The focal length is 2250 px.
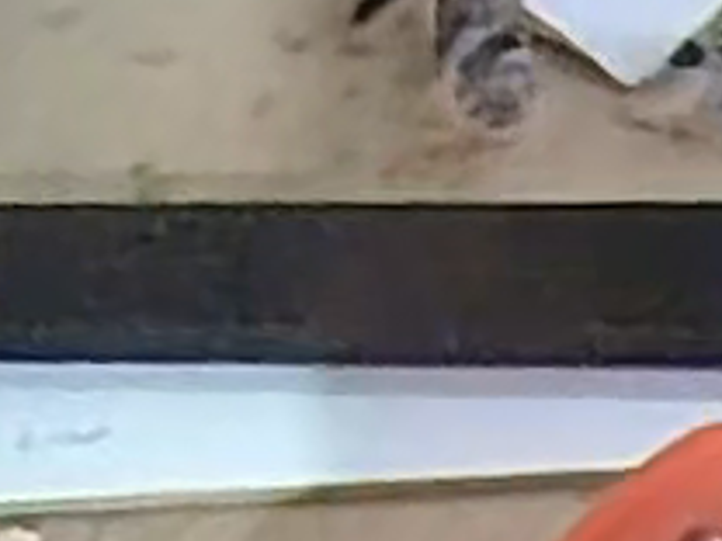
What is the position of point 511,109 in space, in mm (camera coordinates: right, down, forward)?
(41, -44, 613)

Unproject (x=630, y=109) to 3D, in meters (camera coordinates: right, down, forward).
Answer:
(0.074, -0.044, 0.618)

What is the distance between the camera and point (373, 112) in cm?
64.5

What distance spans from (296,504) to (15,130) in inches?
7.14

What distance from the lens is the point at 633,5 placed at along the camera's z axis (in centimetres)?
66.3

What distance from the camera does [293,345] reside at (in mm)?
557

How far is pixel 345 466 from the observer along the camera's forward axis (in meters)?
0.530

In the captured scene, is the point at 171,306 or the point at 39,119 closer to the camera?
the point at 171,306

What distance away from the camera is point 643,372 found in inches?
21.21

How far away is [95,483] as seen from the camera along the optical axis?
1.763 feet

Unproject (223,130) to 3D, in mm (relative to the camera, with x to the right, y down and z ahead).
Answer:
(-39, -40, 651)

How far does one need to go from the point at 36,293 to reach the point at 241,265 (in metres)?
0.051

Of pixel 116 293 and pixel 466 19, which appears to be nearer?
pixel 116 293

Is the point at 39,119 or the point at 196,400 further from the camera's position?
the point at 39,119

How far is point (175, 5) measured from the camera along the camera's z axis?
70.6cm

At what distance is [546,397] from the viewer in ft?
1.762

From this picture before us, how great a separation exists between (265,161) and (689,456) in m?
0.225

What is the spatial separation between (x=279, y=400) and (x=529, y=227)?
7.6 centimetres

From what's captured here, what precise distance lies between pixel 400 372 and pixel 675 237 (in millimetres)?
76

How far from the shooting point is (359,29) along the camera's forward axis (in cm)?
67.3

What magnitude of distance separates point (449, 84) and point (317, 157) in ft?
0.147
